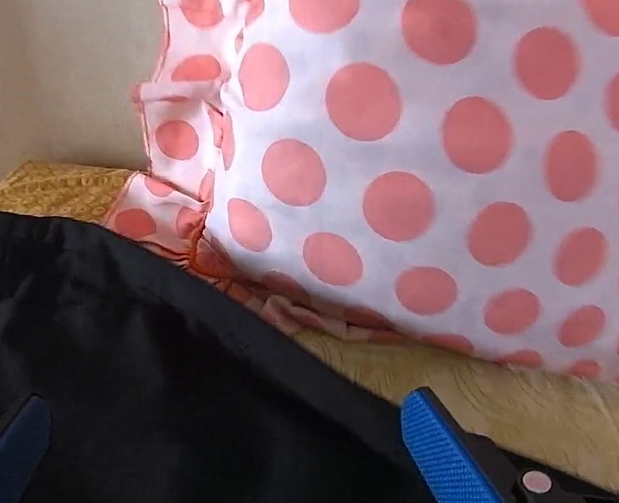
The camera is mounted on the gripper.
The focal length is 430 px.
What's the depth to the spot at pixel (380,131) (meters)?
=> Approximately 0.155 m.
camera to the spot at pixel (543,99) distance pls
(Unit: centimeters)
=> Approximately 14.0 cm.
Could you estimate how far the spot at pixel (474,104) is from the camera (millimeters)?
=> Approximately 145 mm.
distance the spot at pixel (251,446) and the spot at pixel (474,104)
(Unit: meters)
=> Approximately 0.160 m.
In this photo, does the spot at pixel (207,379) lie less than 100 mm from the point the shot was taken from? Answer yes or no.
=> No.
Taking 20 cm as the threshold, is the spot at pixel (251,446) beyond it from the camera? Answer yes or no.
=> No.
